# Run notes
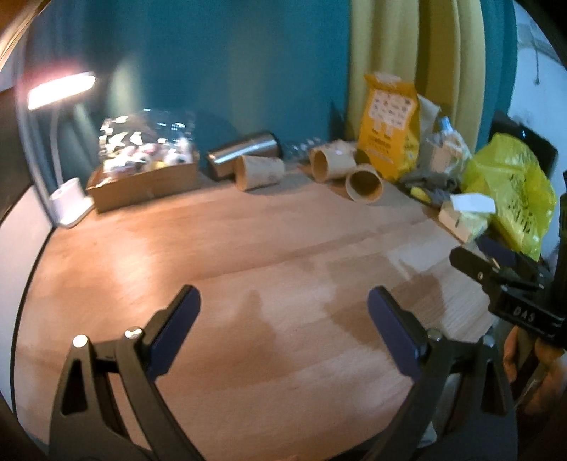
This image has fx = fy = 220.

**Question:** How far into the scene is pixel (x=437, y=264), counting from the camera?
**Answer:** 29.1 centimetres.

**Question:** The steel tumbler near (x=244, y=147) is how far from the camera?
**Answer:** 44.1 centimetres.

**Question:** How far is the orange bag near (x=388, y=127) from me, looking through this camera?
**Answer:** 43.2 centimetres.

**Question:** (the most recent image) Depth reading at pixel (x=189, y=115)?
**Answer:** 42.3 centimetres.

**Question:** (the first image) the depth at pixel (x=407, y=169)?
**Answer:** 46.8 centimetres.

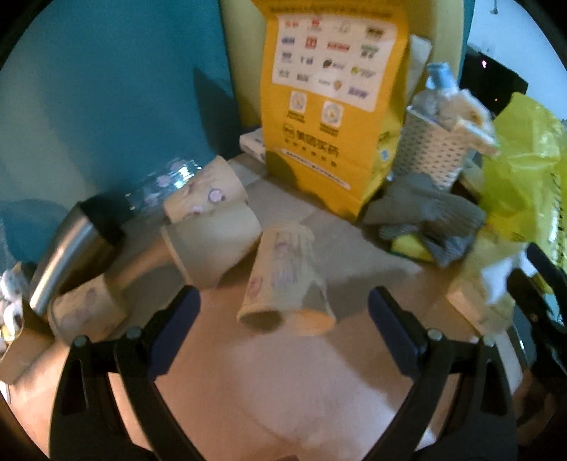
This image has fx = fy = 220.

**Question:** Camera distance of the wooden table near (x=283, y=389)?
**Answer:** 15.2 centimetres.

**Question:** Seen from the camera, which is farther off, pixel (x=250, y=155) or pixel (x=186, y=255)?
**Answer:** Pixel (x=250, y=155).

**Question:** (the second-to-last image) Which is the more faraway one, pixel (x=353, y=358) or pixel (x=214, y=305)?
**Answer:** Pixel (x=214, y=305).

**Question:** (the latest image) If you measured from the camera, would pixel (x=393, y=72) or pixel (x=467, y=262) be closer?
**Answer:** Pixel (x=393, y=72).

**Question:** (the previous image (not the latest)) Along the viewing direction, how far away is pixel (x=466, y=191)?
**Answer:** 36.9 centimetres.

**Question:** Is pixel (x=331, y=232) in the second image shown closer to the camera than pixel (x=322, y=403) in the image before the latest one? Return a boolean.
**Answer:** False

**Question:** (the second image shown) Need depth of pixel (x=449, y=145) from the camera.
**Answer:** 18.9 centimetres.

